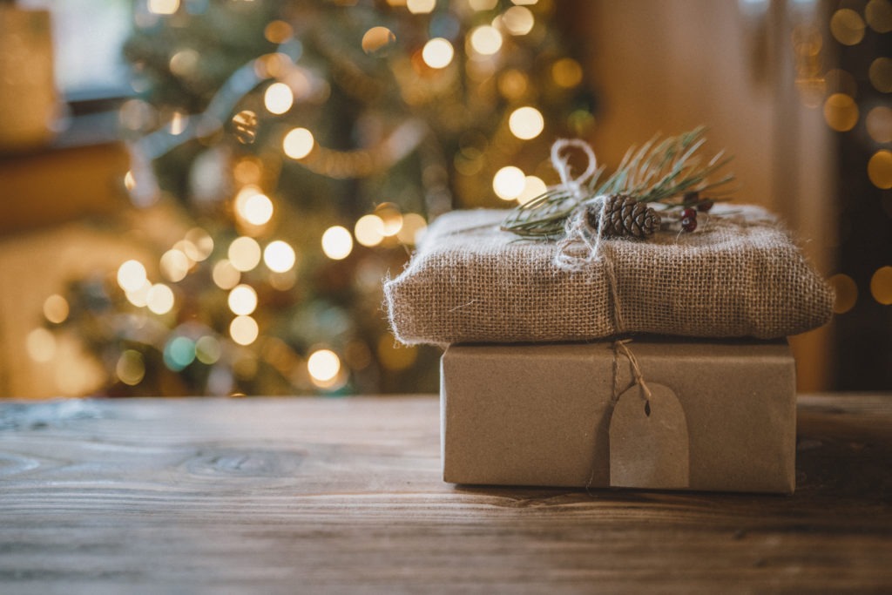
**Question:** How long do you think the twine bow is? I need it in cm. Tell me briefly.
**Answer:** Best guess, 7.3cm.

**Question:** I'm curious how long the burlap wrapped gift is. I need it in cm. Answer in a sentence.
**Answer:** I'd put the burlap wrapped gift at 23.8cm.

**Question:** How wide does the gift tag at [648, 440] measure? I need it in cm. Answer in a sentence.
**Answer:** It's about 4.2cm across.

